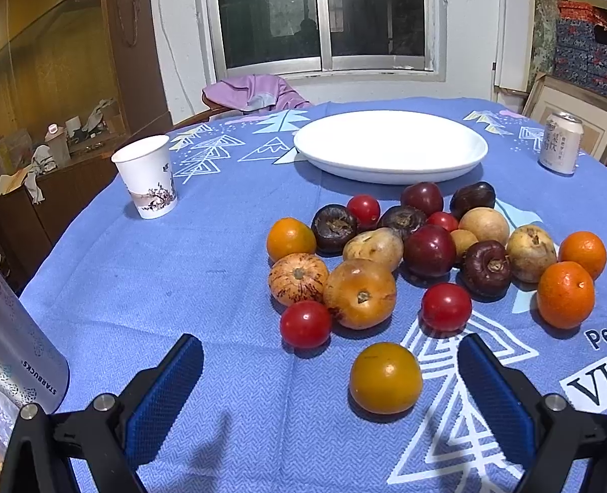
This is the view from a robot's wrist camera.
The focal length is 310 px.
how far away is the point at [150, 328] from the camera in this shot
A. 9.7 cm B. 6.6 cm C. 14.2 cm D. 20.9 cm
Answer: D.
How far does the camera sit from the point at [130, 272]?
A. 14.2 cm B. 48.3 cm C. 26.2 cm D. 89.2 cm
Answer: C.
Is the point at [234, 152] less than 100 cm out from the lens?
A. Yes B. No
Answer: A.
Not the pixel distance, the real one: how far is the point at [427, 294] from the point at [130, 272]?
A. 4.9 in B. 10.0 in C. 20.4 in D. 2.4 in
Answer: B.
